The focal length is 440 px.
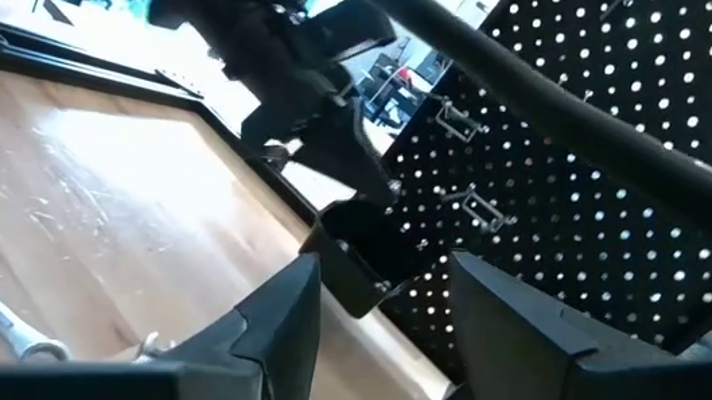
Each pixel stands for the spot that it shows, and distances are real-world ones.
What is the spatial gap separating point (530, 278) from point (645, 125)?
0.165 meters

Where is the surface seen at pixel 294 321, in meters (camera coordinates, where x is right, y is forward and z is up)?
(-0.010, 0.073, -0.020)

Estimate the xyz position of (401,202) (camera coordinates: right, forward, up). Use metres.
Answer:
(0.048, 0.462, -0.003)

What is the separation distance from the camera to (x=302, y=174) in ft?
2.462

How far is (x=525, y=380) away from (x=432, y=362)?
0.432 meters

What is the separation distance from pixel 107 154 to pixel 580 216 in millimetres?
457

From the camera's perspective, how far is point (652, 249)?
37.7 cm

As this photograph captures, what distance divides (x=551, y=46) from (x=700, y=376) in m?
0.420

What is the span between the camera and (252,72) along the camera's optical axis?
0.283m

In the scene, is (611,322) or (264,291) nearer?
(264,291)

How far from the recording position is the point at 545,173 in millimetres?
404

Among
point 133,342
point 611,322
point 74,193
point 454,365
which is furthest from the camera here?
point 454,365

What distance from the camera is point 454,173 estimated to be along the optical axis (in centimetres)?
43.7

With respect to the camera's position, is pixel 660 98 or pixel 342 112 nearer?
pixel 342 112

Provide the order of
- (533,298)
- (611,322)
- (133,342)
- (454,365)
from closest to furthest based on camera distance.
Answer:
(533,298)
(133,342)
(611,322)
(454,365)

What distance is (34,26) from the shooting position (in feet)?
1.720

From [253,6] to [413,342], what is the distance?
363mm

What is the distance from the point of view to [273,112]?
265mm

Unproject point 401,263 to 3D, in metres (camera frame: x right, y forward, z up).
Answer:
(0.047, 0.452, -0.065)

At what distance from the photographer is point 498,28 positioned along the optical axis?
416 mm

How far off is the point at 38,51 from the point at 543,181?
558 millimetres

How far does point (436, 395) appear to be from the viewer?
1.475 ft
